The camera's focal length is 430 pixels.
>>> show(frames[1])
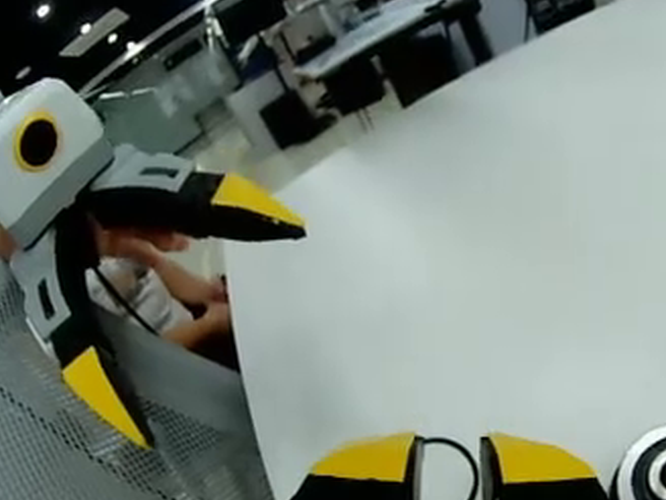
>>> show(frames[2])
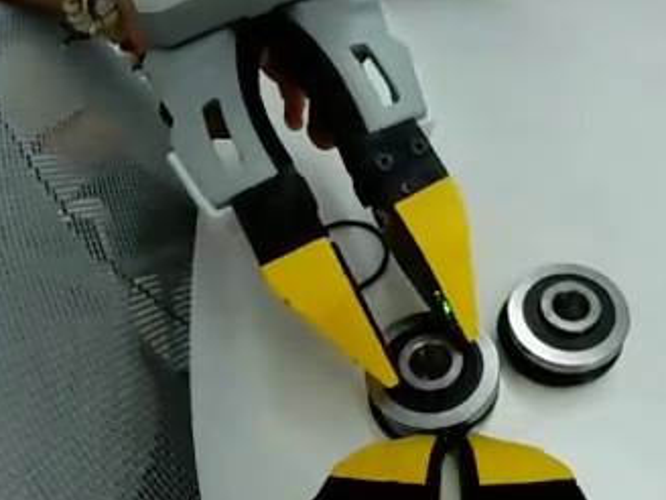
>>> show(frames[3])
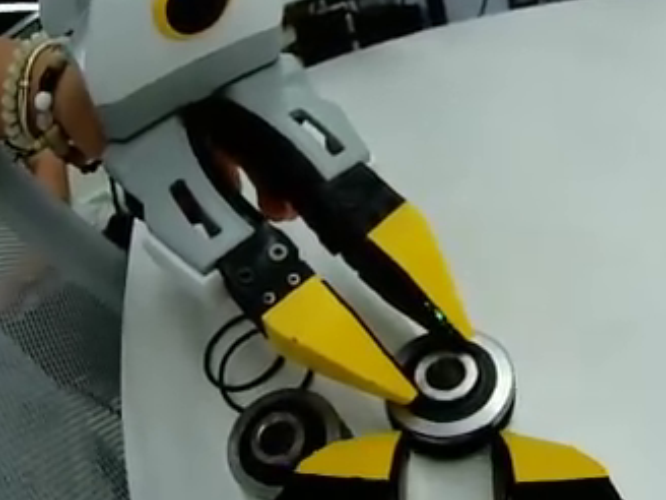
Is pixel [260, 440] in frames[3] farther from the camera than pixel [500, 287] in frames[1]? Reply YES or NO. NO
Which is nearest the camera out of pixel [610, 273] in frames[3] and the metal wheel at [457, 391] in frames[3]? The metal wheel at [457, 391] in frames[3]
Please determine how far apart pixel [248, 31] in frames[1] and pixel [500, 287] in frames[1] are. 143.3 in
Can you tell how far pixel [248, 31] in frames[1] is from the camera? 128.3 in
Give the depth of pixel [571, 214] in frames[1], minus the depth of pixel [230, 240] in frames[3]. 4.2 in
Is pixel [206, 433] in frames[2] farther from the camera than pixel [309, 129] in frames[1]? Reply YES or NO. NO
